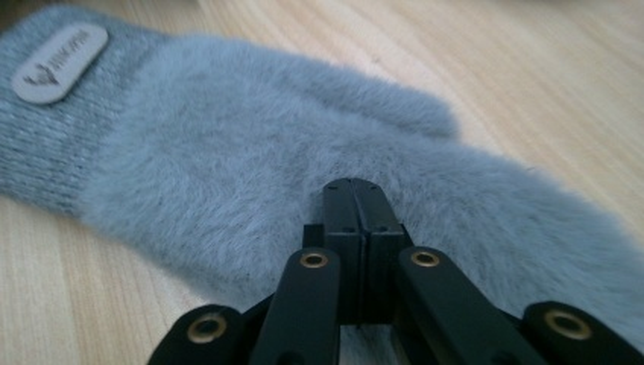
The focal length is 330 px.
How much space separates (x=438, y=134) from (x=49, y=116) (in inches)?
5.72

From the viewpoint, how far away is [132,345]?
11.0 centimetres

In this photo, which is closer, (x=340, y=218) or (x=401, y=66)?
(x=340, y=218)

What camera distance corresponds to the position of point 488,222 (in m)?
0.100

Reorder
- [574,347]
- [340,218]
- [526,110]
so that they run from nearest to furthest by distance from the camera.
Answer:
[574,347] < [340,218] < [526,110]

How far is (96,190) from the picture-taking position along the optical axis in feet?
0.316

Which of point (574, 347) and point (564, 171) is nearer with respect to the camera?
point (574, 347)

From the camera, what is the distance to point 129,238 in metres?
0.097

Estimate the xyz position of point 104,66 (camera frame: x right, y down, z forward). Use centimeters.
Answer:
(-8.5, -4.6, 12.9)

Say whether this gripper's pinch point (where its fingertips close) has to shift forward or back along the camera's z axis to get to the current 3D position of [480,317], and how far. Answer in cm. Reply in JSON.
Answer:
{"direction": "back", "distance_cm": 6.0}

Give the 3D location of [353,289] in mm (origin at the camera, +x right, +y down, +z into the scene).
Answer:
(7, 25, 77)

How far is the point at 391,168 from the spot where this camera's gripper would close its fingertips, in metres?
0.019

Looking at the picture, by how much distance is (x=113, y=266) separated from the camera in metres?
0.121

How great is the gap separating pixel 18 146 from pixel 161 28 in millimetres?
94

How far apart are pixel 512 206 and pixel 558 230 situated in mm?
14

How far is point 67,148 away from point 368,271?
0.101 metres

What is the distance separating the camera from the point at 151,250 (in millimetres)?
97

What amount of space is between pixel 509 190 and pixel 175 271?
10.7 cm

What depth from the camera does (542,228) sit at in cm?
9.9

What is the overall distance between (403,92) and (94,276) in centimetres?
13.9

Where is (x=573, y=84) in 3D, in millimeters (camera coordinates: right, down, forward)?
(114, -44, 148)

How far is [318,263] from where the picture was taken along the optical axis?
7.1 cm

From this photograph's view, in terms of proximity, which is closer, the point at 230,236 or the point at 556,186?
the point at 230,236

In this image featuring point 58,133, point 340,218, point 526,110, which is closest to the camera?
point 340,218

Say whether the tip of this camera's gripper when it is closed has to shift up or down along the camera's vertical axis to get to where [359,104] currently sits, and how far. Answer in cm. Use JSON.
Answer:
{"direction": "up", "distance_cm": 3.8}

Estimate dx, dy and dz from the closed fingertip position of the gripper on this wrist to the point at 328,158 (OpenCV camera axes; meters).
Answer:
(-0.006, -0.015, 0.002)

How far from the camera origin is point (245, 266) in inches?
3.74
